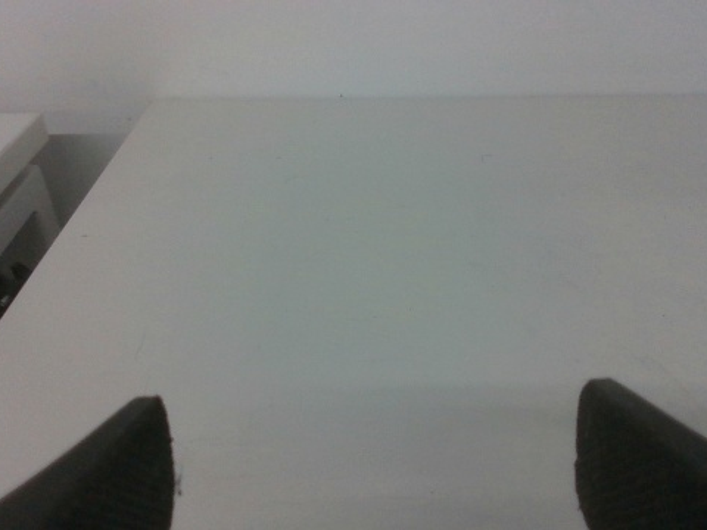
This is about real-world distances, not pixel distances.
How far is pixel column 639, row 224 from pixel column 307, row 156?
25.0 centimetres
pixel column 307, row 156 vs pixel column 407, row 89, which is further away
pixel column 407, row 89
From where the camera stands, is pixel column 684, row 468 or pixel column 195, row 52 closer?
pixel column 684, row 468
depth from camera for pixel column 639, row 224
43.1 centimetres
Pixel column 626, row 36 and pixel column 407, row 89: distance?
19.4 centimetres
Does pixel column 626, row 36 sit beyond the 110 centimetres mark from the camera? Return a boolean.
false
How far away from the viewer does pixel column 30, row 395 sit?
31.4 centimetres
